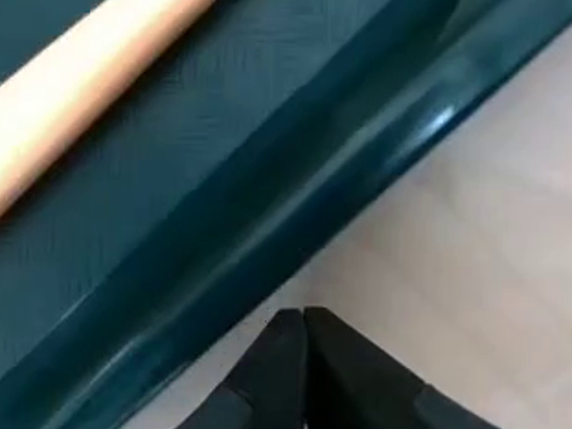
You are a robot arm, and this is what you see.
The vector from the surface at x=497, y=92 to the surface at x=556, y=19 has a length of 0.6 inches.
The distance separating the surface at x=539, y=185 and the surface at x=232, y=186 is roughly 2.1 inches.
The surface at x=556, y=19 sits 3.9 inches from the camera.
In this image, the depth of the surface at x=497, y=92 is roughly 4.1 inches.
